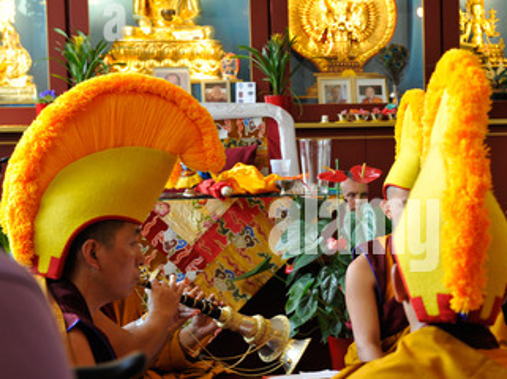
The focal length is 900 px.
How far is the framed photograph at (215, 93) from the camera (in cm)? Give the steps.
Endpoints: (201, 91), (230, 91)
Actual size ≈ 18.9 cm
Apparent size = 230 - 201 = 29 px
Depth = focal length * actual size / apparent size = 900 * 18.9 / 29 = 586.6 cm
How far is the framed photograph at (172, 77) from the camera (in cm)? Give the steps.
Endpoints: (153, 68), (191, 86)
Actual size ≈ 25.7 cm
Apparent size = sqrt((191 - 153)^2 + (86 - 68)^2) = 42 px
Depth = focal length * actual size / apparent size = 900 * 25.7 / 42 = 550.7 cm
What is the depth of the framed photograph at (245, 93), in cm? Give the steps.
Endpoints: (235, 92), (256, 92)
Actual size ≈ 13.5 cm
Apparent size = 256 - 235 = 21 px
Depth = focal length * actual size / apparent size = 900 * 13.5 / 21 = 578.6 cm
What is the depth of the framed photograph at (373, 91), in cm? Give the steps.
Endpoints: (356, 91), (387, 91)
Actual size ≈ 21.1 cm
Apparent size = 387 - 356 = 31 px
Depth = focal length * actual size / apparent size = 900 * 21.1 / 31 = 612.6 cm
